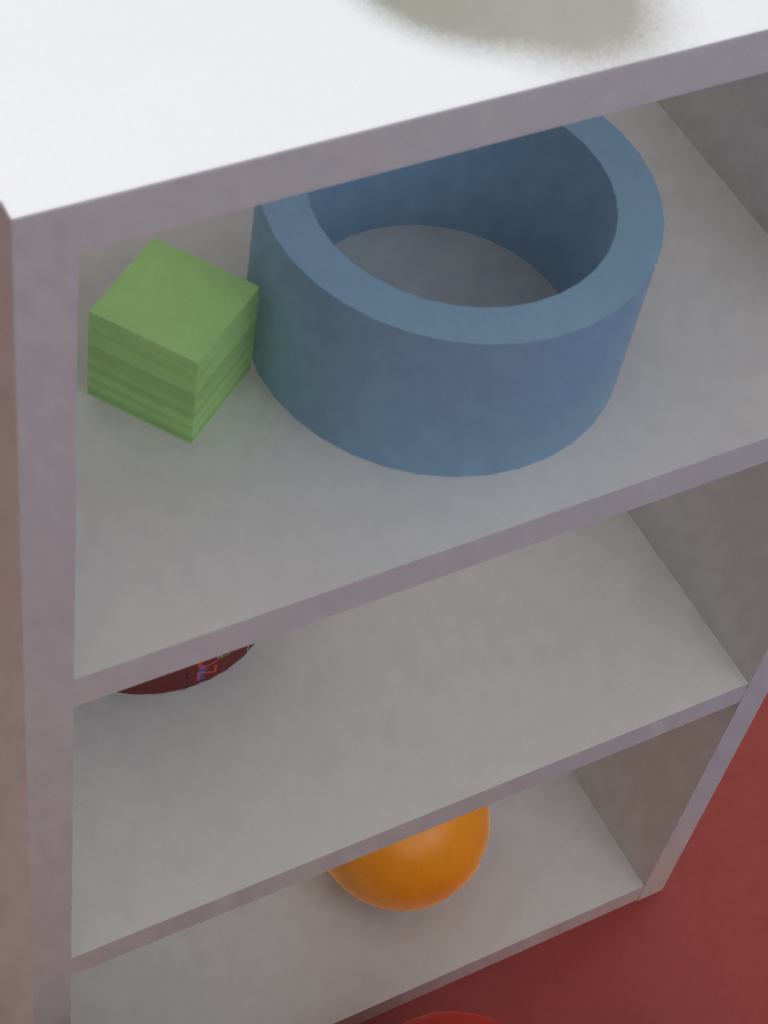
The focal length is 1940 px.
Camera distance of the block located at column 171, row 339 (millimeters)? ~450 mm
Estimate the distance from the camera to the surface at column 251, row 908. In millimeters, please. ~710 mm
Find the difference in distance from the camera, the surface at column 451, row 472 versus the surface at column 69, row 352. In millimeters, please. ~133 mm
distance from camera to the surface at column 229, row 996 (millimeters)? ~688 mm
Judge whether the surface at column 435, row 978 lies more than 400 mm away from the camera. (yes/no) yes
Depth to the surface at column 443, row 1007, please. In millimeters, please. ~708 mm
